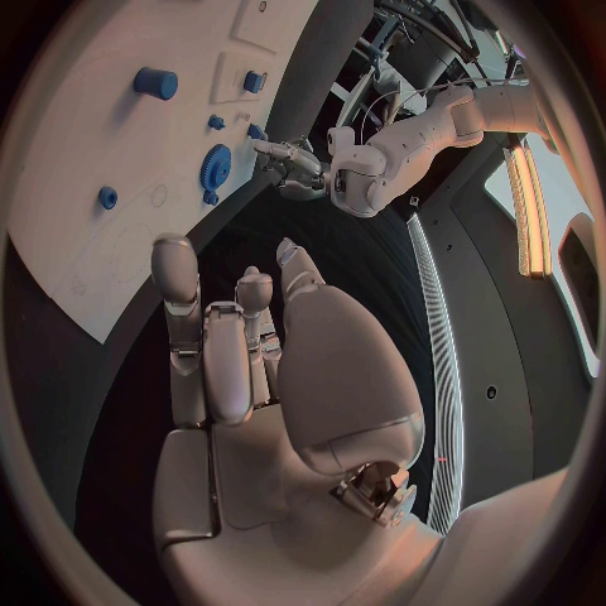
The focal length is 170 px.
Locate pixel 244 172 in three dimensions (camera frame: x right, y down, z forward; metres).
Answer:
(-0.118, -0.229, 0.322)

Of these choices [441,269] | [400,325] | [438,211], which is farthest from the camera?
[438,211]

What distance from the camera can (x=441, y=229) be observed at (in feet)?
5.911

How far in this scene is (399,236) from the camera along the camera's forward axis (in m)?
1.952

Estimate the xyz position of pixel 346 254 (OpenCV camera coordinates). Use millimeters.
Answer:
(333, -265, 1121)

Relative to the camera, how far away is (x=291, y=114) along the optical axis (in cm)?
33.5

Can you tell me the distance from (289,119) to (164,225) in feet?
1.255

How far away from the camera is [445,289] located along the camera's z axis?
1.422 m

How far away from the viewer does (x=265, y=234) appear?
0.816 meters

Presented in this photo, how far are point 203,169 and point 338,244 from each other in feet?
3.388

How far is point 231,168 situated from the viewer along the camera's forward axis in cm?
26.6

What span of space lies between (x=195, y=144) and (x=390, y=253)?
1.781m

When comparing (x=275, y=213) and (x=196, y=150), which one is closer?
(x=196, y=150)

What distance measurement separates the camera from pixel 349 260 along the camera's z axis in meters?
1.111

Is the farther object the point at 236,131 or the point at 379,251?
the point at 379,251

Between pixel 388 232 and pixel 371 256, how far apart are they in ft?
2.322

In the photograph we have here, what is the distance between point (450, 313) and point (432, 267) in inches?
25.38

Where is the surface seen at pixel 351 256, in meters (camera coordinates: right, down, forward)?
(0.376, -0.257, 1.142)

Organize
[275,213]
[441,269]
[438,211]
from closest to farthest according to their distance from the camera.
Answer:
1. [275,213]
2. [441,269]
3. [438,211]

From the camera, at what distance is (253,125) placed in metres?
0.231

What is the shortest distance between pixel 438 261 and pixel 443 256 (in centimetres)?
8.7

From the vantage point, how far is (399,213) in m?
2.308

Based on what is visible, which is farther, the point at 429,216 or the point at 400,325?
the point at 429,216
